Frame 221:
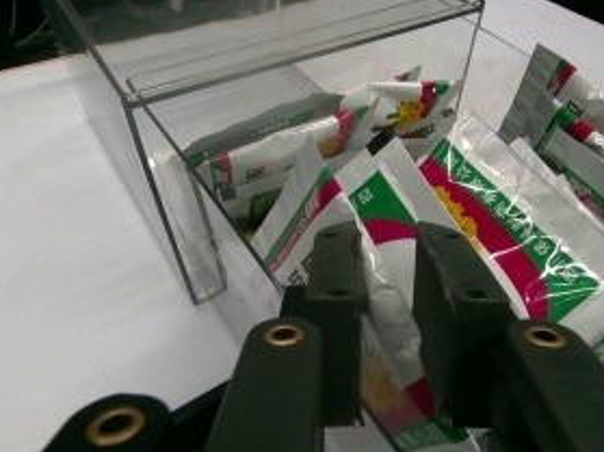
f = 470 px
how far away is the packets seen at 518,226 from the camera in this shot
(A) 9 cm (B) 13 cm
(B) 13 cm

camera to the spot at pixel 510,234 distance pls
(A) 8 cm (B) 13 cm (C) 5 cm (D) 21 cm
(B) 13 cm

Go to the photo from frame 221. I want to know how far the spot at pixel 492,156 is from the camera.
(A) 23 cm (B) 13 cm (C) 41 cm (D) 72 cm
(B) 13 cm

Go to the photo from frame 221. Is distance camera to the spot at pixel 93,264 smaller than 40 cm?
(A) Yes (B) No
(A) Yes

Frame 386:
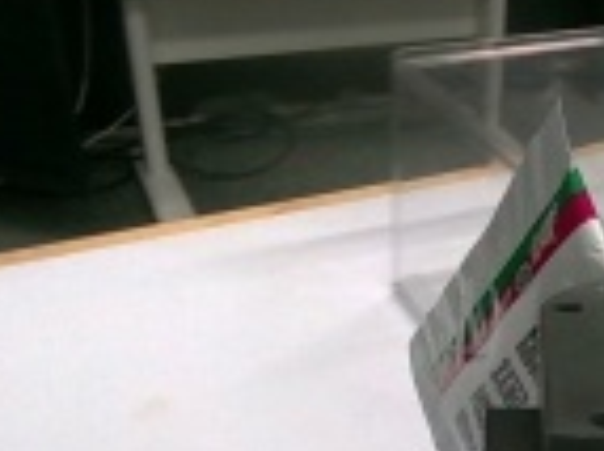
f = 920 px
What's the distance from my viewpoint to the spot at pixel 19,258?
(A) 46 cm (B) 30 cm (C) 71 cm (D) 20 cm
(A) 46 cm

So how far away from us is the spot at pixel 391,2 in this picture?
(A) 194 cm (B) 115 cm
(A) 194 cm

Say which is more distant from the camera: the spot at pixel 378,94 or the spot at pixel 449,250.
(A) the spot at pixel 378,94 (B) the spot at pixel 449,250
(A) the spot at pixel 378,94

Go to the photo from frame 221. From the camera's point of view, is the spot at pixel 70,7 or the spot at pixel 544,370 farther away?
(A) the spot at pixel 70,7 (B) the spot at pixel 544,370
(A) the spot at pixel 70,7

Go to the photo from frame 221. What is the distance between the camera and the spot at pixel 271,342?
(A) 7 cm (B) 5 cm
(A) 7 cm

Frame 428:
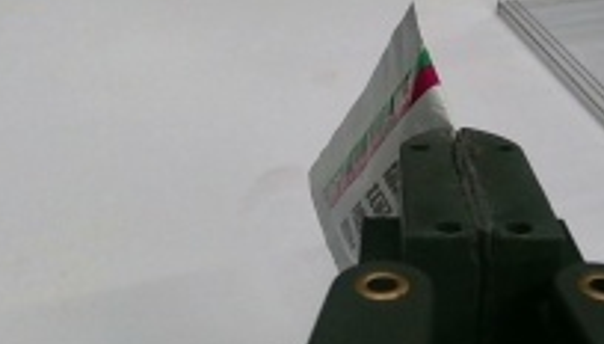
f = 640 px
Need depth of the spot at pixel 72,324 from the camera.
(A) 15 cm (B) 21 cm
(B) 21 cm

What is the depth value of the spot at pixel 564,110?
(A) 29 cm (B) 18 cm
(A) 29 cm

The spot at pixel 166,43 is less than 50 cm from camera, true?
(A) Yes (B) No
(A) Yes

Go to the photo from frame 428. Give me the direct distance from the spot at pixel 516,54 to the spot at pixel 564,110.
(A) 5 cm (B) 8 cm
(A) 5 cm

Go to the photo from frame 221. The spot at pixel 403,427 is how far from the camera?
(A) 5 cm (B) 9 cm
(B) 9 cm

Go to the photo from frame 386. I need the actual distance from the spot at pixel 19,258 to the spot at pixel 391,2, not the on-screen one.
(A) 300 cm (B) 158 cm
(B) 158 cm

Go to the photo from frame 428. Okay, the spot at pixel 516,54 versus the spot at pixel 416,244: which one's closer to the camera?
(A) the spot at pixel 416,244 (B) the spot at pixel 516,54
(A) the spot at pixel 416,244

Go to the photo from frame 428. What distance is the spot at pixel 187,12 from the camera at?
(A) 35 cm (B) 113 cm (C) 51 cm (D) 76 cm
(A) 35 cm

